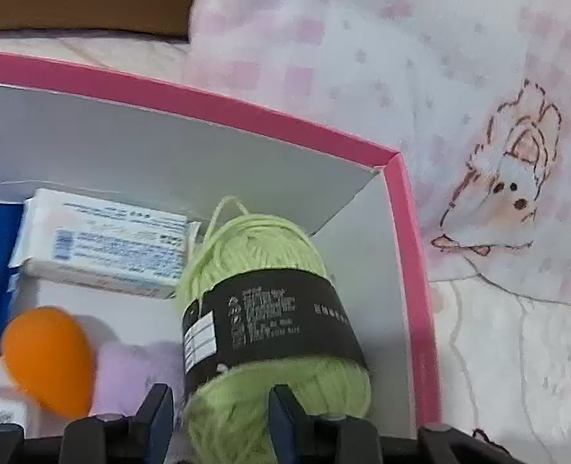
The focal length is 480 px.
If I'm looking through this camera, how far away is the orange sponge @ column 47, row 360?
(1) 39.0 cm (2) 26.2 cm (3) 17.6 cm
(3) 17.6 cm
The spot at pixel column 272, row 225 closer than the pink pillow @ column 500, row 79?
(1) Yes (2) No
(1) Yes
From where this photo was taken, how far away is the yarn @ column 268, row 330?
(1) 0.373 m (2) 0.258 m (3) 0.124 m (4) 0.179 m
(4) 0.179 m
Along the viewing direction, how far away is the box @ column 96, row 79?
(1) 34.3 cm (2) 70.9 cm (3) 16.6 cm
(3) 16.6 cm
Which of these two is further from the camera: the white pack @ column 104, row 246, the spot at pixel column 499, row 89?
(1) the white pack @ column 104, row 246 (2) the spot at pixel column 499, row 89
(2) the spot at pixel column 499, row 89
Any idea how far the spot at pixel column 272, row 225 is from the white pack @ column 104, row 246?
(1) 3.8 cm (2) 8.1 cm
(2) 8.1 cm
